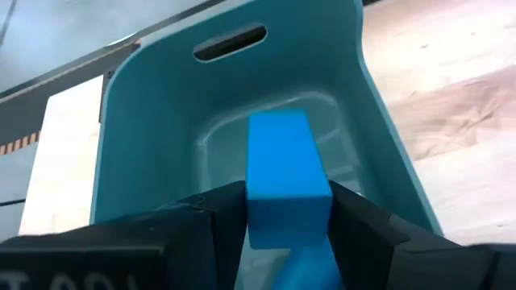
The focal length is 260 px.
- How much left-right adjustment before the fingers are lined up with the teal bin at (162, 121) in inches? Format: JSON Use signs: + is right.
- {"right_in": -3.1}
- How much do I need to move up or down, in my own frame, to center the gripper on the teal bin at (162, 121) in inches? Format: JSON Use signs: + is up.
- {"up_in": 0.4}
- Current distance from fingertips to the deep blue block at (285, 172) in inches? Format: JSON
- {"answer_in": 0.7}
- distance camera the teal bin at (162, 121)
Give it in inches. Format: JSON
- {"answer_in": 7.1}
